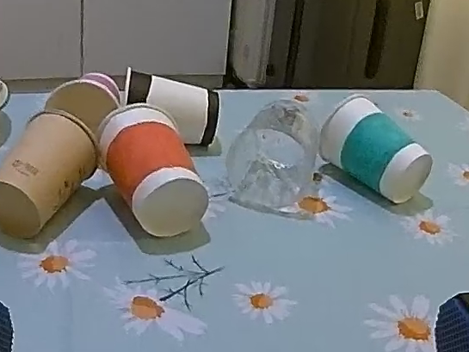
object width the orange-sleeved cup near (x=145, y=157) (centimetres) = 5.8
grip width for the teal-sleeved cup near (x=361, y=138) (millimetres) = 62
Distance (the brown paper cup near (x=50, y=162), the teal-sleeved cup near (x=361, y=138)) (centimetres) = 26.7
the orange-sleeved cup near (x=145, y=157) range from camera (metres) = 0.383
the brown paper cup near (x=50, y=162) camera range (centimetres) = 37.8
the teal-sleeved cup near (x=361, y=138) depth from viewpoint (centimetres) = 46.9
